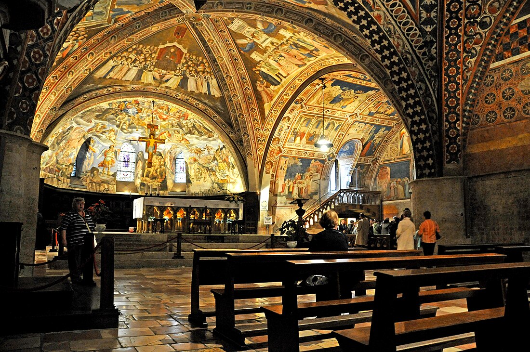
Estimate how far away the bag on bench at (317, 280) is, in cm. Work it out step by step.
Endpoints: (304, 281), (328, 279)
Real span ≈ 23.9 cm
Span in the image = √((328 - 304)² + (281 - 279)²) = 24 px
Focal length ≈ 420 px
Depth = focal length · real span / span in the image = 420 · 23.9 / 24 = 418.2 cm
